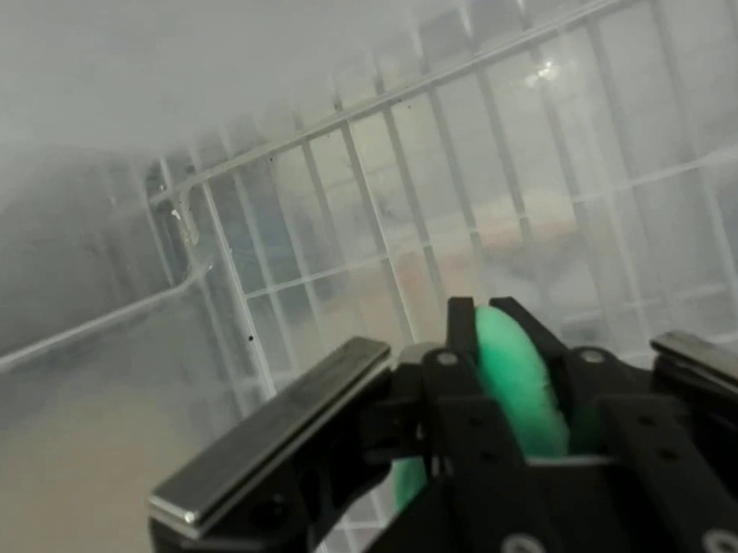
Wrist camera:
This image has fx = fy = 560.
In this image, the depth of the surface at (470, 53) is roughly 211 mm.
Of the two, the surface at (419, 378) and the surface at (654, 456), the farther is the surface at (419, 378).
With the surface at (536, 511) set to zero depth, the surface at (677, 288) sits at 122 mm.
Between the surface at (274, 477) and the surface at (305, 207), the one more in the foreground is the surface at (274, 477).
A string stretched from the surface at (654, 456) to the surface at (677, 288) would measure 131 mm.
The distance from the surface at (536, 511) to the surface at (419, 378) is 54 mm.
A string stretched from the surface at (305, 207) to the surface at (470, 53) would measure 95 mm.
